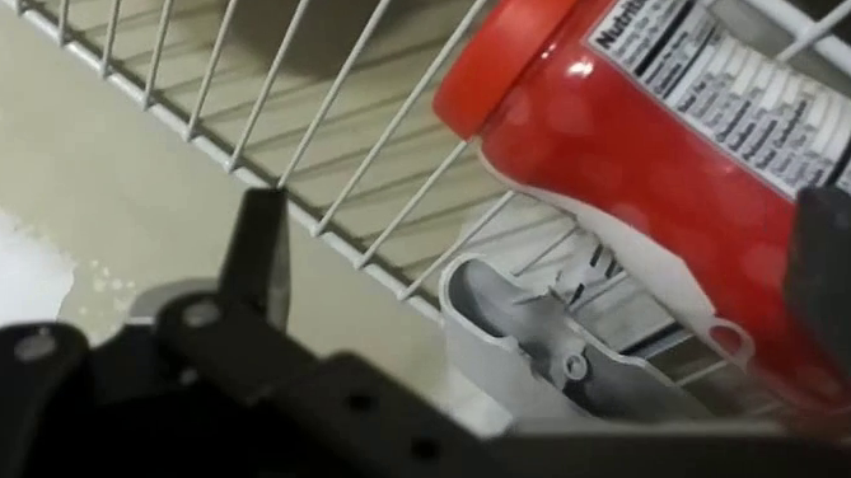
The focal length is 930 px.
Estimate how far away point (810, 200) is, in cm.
15.3
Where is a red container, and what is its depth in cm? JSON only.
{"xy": [640, 118], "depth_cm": 21.3}
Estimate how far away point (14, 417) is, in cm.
9.5
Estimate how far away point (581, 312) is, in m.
0.370
